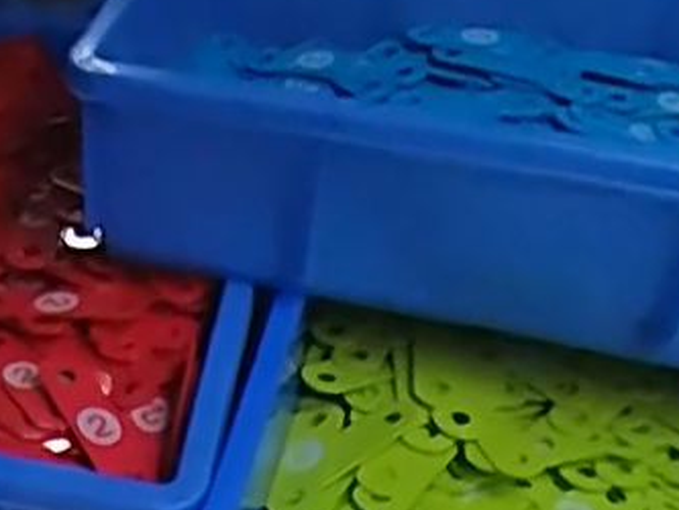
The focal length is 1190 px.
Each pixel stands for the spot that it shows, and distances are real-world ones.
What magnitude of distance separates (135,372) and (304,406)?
0.090m

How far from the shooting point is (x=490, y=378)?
560 mm

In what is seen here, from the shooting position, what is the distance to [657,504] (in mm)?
536

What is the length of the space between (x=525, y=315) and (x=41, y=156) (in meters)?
0.241

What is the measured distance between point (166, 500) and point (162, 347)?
0.104 m

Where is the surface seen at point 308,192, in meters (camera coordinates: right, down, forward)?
(-0.013, -0.024, 0.478)

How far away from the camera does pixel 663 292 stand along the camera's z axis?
0.496 metres

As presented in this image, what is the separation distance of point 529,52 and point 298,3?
12.3cm

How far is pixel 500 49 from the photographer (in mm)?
651

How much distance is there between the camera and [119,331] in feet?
1.662

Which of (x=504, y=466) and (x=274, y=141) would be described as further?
(x=504, y=466)

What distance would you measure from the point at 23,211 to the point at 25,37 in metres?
0.143

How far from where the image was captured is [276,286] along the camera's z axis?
1.708 ft

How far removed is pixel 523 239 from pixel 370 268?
2.42 inches

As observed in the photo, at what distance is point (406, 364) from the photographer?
1.817ft

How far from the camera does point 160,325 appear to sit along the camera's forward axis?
1.683ft

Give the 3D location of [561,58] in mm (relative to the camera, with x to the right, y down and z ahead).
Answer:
(111, -100, 642)

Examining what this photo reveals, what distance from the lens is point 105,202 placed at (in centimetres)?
50.4

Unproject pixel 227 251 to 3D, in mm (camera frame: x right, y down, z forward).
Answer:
(-49, -1, 514)
